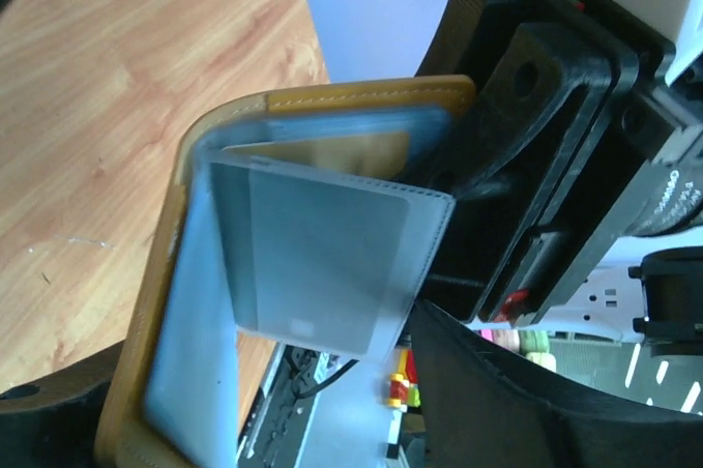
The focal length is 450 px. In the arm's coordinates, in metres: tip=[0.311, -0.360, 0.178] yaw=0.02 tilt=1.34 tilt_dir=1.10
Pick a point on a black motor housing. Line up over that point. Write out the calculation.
Black motor housing: pixel (696, 181)
Going straight down, the gripper lands at: (8, 304)
Error right in the picture: about 0.023 m
Error up in the picture: about 0.036 m
Picture right, in the arm's axes = (cos(yaw), sin(yaw)) = (cos(0.02), sin(0.02)) = (1.000, 0.020)
Picture up, in the arm's axes = (-sin(yaw), cos(yaw)) = (-0.020, 1.000)
Move = error right * picture right + error up * picture up = 0.023 * (1.000, 0.020) + 0.036 * (-0.020, 1.000) = (0.022, 0.036) m
Goal = tip + move = (0.311, -0.360) + (0.022, 0.036) = (0.333, -0.324) m
Length of the move = sqrt(0.022^2 + 0.036^2) = 0.042 m
Lined up already (within 0.02 m)? 0.042 >= 0.02, so no
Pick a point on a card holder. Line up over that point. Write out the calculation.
Card holder: pixel (324, 260)
Going straight down, the gripper lands at: (8, 304)
Error right in the picture: about -0.030 m, after correcting for the viewing angle (in raw pixels, the point is right of the landing spot)
Error up in the picture: about 0.011 m
Picture right, in the arm's axes = (cos(yaw), sin(yaw)) = (cos(0.02), sin(0.02)) = (1.000, 0.020)
Picture up, in the arm's axes = (-sin(yaw), cos(yaw)) = (-0.020, 1.000)
Move = error right * picture right + error up * picture up = -0.030 * (1.000, 0.020) + 0.011 * (-0.020, 1.000) = (-0.030, 0.010) m
Goal = tip + move = (0.311, -0.360) + (-0.030, 0.010) = (0.281, -0.350) m
Length of the move = sqrt((-0.030)^2 + 0.010^2) = 0.032 m
Lined up already (within 0.02 m)? 0.032 >= 0.02, so no
